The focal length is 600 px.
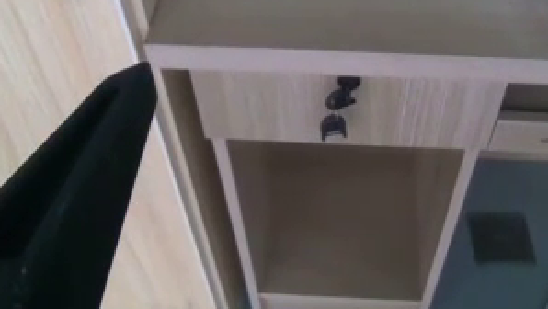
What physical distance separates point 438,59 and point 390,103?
0.07 metres

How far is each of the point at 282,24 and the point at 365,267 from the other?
53.4 cm

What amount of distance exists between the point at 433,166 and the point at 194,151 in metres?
0.32

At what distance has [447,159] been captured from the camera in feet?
2.20

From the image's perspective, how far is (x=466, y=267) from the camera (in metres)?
1.01

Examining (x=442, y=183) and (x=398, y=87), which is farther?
(x=442, y=183)

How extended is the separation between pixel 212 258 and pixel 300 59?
1.249ft

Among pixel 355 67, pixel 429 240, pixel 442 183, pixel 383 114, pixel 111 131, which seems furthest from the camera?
pixel 429 240

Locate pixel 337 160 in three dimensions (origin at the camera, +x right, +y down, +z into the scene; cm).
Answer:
(11.0, 1.2, 102.3)

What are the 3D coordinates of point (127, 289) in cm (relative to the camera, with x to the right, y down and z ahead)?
(-18.9, 17.7, 83.2)

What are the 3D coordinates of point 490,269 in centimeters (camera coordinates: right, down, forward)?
(36.7, 19.6, 100.9)

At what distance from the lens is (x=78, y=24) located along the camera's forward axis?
465 mm

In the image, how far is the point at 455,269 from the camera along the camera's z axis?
1.02 meters

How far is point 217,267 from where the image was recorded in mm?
800

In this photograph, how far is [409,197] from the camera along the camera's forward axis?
97.7 cm

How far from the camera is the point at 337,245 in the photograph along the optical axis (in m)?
0.94

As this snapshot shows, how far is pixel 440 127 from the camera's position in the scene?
538 mm

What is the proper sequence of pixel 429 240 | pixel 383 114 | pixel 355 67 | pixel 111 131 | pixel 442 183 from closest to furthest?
pixel 111 131 → pixel 355 67 → pixel 383 114 → pixel 442 183 → pixel 429 240

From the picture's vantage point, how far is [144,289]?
82.8 centimetres

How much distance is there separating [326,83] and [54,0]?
21.7 cm

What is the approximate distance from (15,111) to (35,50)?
3.41 inches

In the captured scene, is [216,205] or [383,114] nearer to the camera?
[383,114]
